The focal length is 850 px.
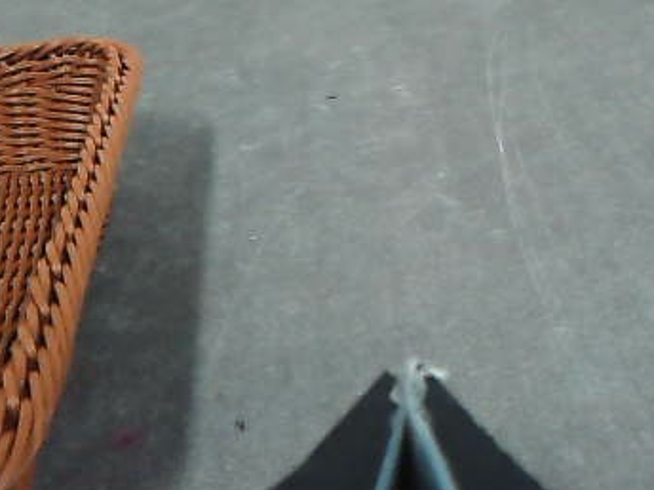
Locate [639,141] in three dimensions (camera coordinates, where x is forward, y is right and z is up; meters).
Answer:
(0.415, 0.156, 0.052)

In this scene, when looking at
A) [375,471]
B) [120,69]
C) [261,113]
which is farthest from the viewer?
[261,113]

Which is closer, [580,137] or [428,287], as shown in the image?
[428,287]

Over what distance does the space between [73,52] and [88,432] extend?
19.2cm

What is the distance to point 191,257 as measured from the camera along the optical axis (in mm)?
383

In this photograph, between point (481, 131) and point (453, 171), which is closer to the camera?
point (453, 171)

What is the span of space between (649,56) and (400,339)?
0.917 feet

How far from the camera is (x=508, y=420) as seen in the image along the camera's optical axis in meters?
0.283

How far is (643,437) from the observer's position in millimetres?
269

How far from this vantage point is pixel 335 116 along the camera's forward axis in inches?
18.80

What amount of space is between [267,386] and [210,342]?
0.035 m

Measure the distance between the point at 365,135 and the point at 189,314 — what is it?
0.154 m

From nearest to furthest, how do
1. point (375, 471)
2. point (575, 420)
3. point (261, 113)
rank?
point (375, 471)
point (575, 420)
point (261, 113)

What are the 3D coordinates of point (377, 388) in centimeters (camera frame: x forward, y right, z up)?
(12.1, 0.7, -2.0)

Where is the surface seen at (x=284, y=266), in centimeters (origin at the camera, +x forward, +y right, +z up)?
(36.9, -1.8, -0.9)

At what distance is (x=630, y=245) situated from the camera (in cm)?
34.9

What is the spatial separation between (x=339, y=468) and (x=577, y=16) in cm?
52.0

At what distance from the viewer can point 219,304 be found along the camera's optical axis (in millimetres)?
353

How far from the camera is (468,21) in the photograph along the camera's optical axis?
56.7cm

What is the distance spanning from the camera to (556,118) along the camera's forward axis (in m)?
0.446

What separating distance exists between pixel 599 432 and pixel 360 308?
107 mm

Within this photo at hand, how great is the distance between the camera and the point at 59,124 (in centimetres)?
42.4

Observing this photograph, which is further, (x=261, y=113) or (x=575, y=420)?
(x=261, y=113)
